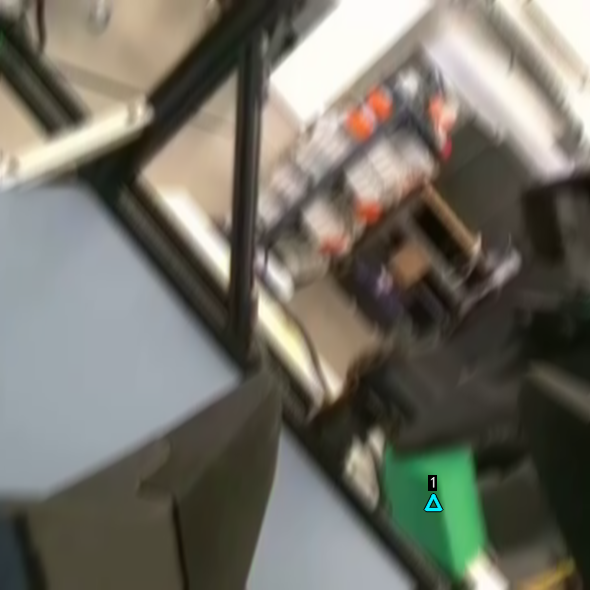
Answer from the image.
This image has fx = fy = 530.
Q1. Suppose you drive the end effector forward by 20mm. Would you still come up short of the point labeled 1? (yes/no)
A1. yes

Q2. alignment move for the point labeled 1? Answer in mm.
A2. 16mm right and 64mm down

